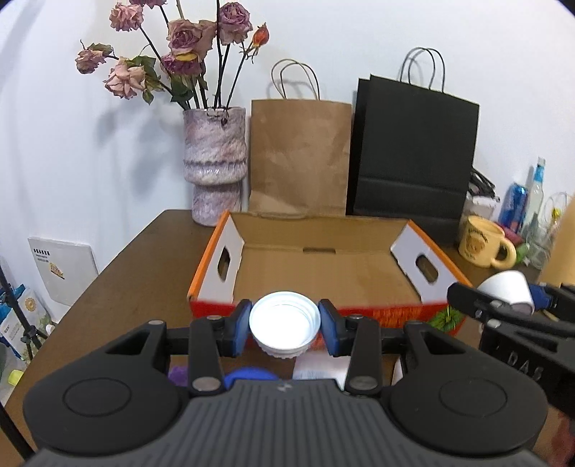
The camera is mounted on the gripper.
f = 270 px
(1) Need depth of the point at 76,215 from the camera. [centimeters] Roughly is fine. Spell it out.
Solution: Sixty-eight centimetres.
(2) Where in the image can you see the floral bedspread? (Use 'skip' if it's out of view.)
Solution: skip
(3) Give the pixel coordinates of the black paper bag. (Use 'skip' if it's out of view.)
Solution: 413,151
(4) Find the depth of the open cardboard box near 323,273. [centimeters] Roughly is fine. Spell it out. (Use 'skip' if it's out of view.)
Solution: Forty-two centimetres.
(5) Quick one: depth of the point at 375,344, in centimeters? Roughly is fine. Spell it out.
Solution: Eight centimetres.
(6) Compute the depth of the brown paper bag in camera coordinates. [centimeters] Roughly is fine. Spell it out. (Use 'skip' if it's out of view.)
Solution: Fifty-two centimetres.
